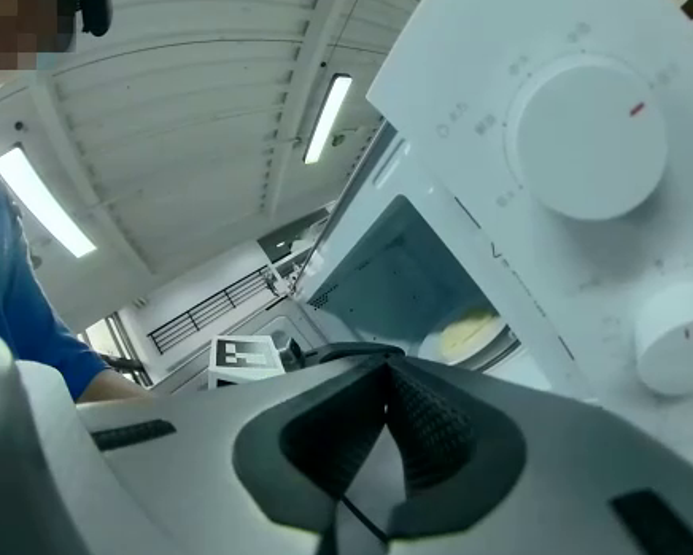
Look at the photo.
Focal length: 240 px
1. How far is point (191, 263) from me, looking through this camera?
Approx. 333.9 cm
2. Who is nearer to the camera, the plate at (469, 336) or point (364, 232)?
Point (364, 232)
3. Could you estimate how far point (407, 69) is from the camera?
Approx. 6.4 cm
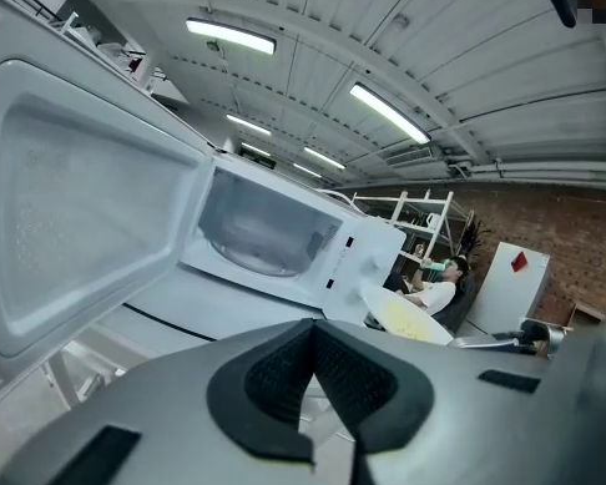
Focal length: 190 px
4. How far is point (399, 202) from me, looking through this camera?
Approx. 283.8 cm
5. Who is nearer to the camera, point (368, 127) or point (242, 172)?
Point (242, 172)
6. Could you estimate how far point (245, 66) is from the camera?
Approx. 229.1 cm
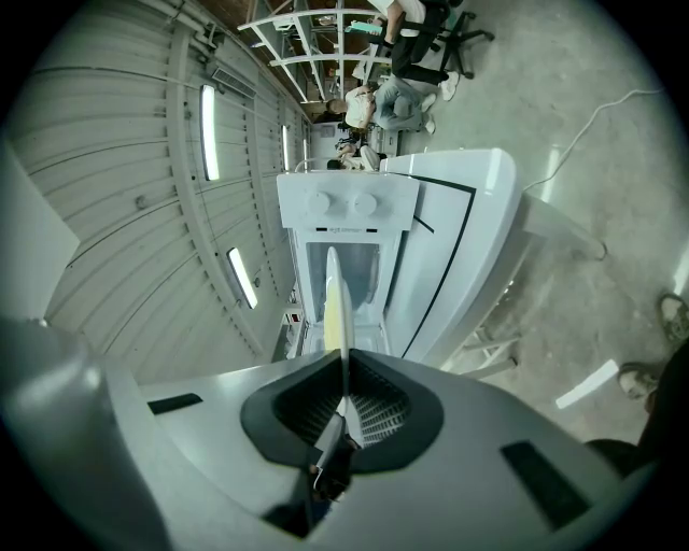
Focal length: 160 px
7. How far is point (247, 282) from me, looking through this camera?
Approx. 245.0 cm
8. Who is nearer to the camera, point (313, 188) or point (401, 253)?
Point (313, 188)
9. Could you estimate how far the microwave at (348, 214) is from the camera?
Approx. 26.3 cm
